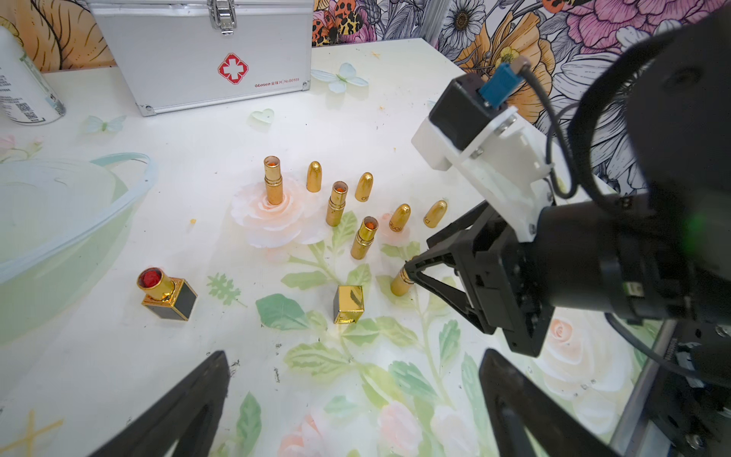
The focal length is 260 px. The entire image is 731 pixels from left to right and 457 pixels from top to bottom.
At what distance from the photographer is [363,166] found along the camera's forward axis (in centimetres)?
39.1

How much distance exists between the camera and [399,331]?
0.871 feet

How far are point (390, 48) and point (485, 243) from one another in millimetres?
626

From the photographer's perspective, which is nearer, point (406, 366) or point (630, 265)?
point (630, 265)

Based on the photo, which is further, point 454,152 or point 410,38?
point 410,38

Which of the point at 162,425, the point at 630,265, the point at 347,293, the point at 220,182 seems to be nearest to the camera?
the point at 162,425

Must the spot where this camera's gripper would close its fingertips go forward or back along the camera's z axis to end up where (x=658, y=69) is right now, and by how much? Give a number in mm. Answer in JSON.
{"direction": "back", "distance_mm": 18}

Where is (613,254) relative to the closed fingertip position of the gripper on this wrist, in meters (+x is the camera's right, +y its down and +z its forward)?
(0.125, -0.035, 0.030)

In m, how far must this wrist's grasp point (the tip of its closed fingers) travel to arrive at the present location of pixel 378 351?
0.171

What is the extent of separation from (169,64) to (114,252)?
0.228 meters

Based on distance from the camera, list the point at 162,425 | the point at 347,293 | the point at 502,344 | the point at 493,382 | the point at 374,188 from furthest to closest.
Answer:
the point at 374,188, the point at 502,344, the point at 347,293, the point at 493,382, the point at 162,425

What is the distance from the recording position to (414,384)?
0.241 m

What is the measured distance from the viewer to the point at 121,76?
0.387 meters

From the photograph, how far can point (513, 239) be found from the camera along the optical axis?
0.152 meters

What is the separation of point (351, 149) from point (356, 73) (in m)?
0.224

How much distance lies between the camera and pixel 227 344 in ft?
0.750

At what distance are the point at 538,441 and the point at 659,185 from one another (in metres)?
0.078

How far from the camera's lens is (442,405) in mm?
236

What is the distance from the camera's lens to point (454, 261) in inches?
7.51

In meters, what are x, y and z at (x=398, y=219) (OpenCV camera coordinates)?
(0.050, -0.001, 0.319)

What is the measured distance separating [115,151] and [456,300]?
0.416m

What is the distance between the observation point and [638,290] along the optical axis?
121mm

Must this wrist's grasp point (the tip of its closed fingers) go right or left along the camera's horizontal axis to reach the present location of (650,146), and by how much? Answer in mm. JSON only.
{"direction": "right", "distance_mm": 87}

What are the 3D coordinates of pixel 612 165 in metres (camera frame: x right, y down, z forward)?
(0.530, -0.108, 0.534)

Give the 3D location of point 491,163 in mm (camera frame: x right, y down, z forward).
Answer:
(82, -33, 157)

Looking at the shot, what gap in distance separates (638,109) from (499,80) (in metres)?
0.076

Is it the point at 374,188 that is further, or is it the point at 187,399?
the point at 374,188
